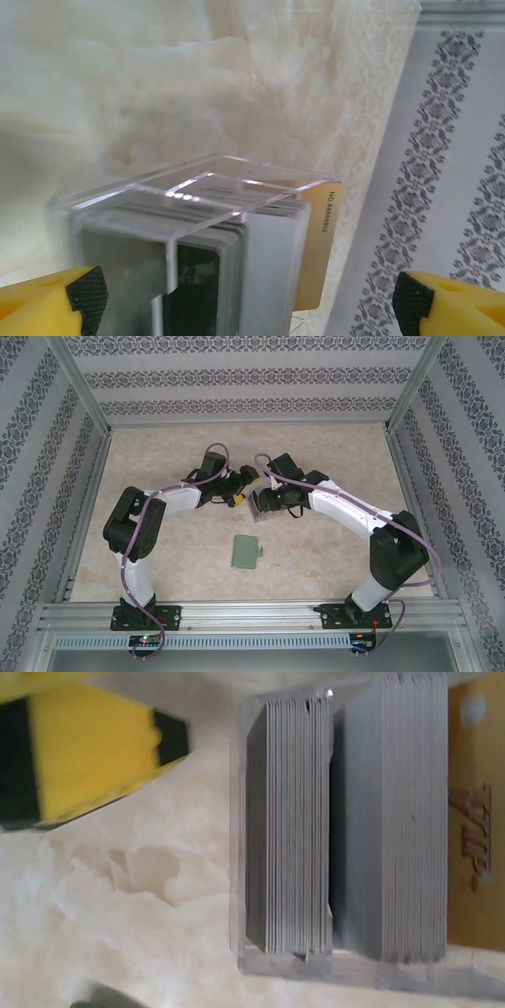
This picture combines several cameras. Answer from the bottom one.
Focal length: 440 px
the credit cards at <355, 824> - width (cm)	3.6
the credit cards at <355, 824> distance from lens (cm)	14.1
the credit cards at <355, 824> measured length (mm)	87
